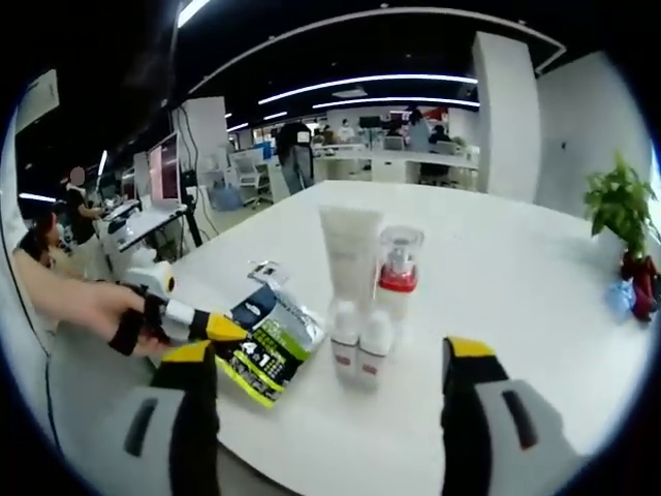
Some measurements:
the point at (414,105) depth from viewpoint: 160.7 in
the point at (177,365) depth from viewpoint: 2.7 in
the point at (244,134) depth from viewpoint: 186.5 in
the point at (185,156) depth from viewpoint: 127.9 in
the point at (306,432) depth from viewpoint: 6.5 in
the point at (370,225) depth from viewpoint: 7.4 in
